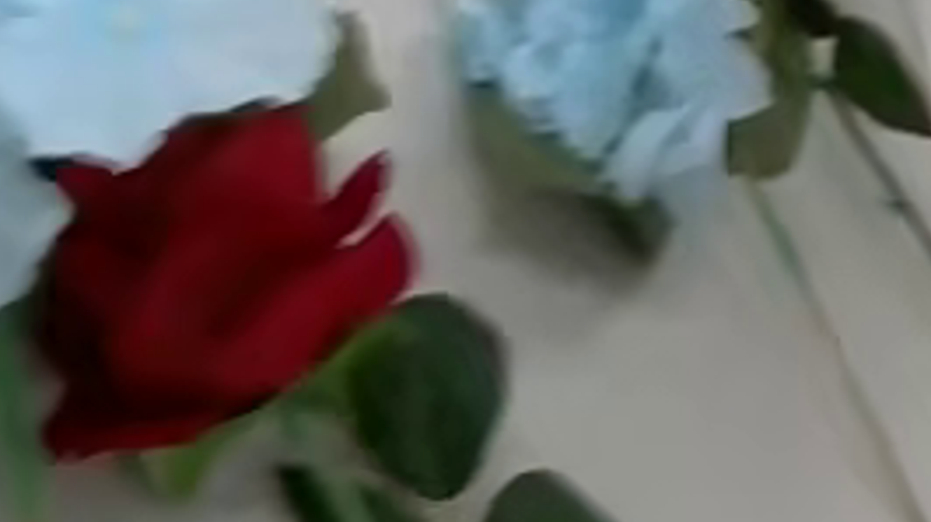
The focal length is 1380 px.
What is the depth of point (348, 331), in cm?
29.9
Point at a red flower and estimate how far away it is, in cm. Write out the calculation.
Pixel: (208, 278)
Opposite edges: (35, 326), (395, 223)
Span in the image = sqrt((395 - 35)^2 + (326 - 223)^2) = 374 px
True span ≈ 8.0 cm
Depth = focal length * true span / span in the image = 1380 * 8.0 / 374 = 29.5 cm
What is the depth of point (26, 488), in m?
0.29
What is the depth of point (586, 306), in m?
0.42
